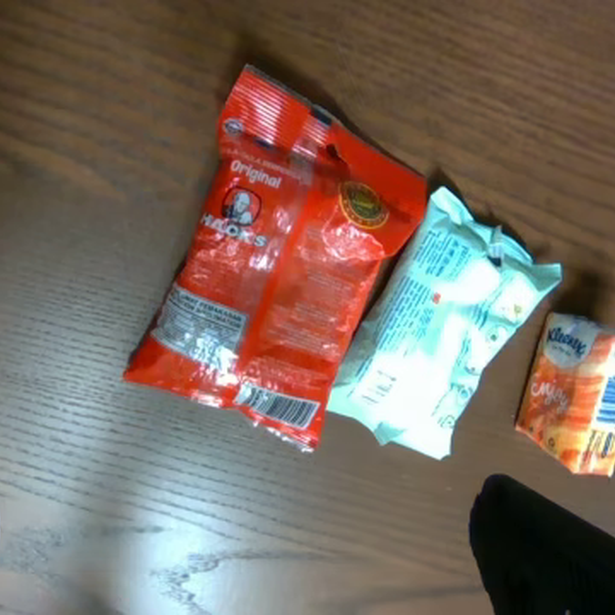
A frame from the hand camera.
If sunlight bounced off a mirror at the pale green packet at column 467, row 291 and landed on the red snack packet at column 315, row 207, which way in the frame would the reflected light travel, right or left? left
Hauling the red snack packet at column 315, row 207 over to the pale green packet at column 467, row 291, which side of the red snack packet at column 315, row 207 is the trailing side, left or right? left
